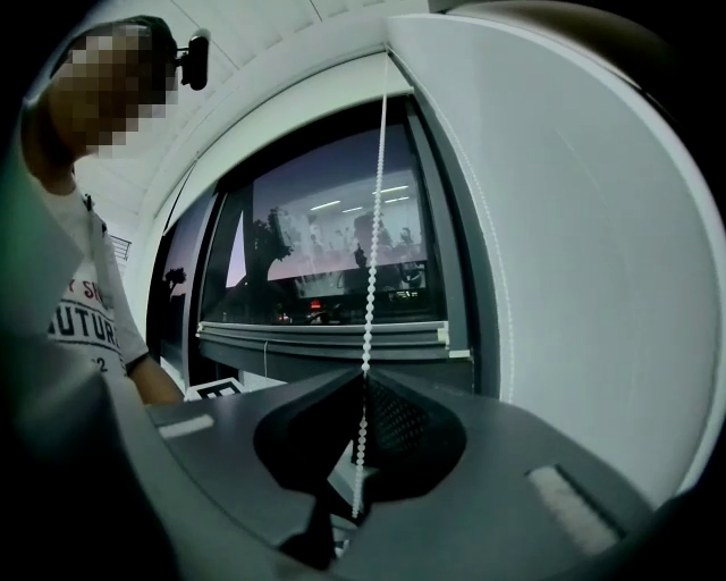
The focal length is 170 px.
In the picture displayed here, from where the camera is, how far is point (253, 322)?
0.40 m

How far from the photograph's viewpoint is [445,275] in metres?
0.27

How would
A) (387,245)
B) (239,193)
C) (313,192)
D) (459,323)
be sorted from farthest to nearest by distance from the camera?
1. (239,193)
2. (313,192)
3. (387,245)
4. (459,323)

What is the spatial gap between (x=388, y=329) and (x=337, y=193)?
0.36 meters

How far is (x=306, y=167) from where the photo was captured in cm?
47.9

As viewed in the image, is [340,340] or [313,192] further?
[313,192]

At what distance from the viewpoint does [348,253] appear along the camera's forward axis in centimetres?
36.8

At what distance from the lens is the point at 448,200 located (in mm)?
292

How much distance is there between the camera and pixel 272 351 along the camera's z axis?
1.139 feet

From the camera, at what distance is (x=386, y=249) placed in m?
0.34

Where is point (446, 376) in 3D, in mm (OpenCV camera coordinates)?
(133, 149, 253)

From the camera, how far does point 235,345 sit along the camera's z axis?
390mm

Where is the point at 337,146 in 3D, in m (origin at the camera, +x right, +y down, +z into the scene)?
(-0.095, -0.453, 0.459)

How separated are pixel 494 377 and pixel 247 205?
829mm

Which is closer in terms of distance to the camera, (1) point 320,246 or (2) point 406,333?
(2) point 406,333

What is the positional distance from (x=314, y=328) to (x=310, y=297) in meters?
0.07

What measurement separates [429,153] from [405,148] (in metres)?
0.09
